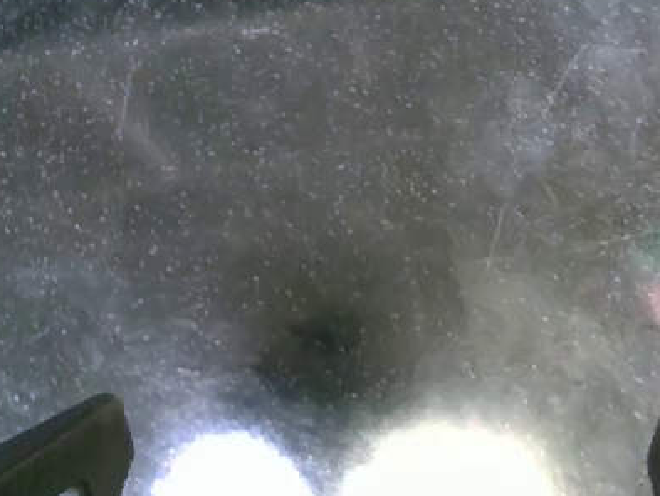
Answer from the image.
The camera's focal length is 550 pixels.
the spot at pixel <175, 14> depth: 0.263 meters
the spot at pixel <390, 78> distance to camera: 0.258 meters
farther from lens, the spot at pixel <160, 421> or the spot at pixel <277, 5>: the spot at pixel <277, 5>
depth of the spot at pixel <210, 54>: 0.260 meters
viewer distance to the spot at pixel <437, 200>: 0.247 meters
the spot at pixel <365, 9> depth: 0.265 meters
